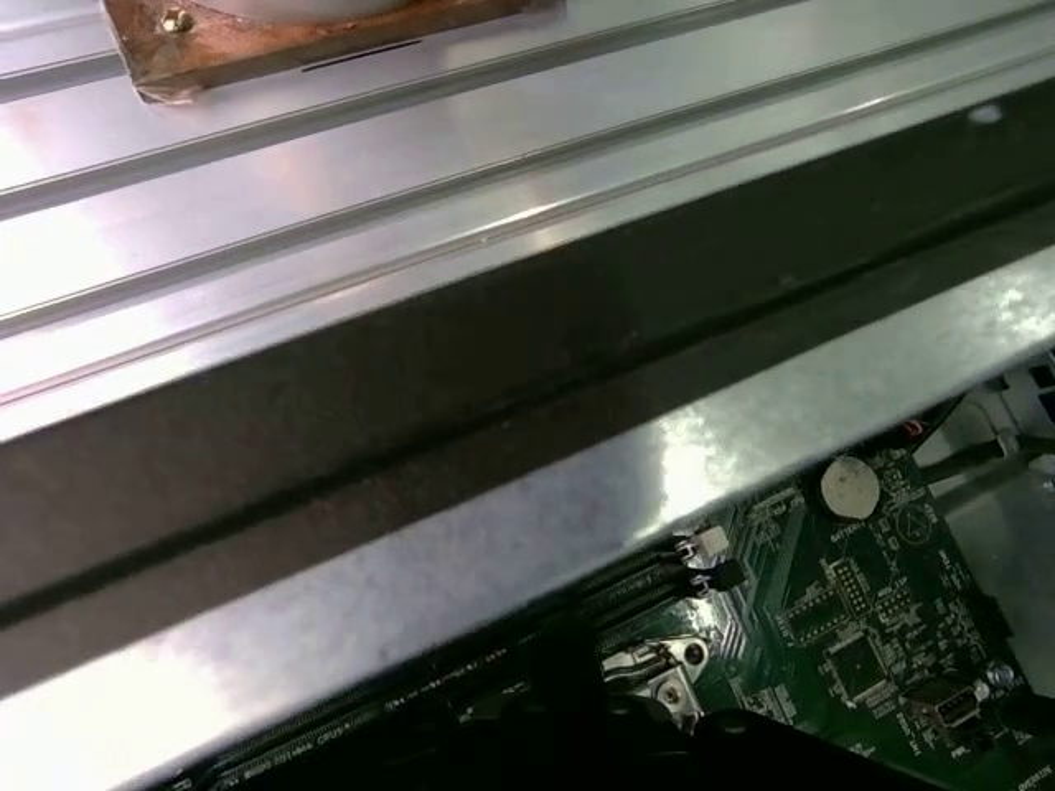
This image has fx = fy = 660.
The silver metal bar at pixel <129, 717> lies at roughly 3.2 centimetres from the camera.
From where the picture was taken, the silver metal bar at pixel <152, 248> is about 20.5 centimetres away.
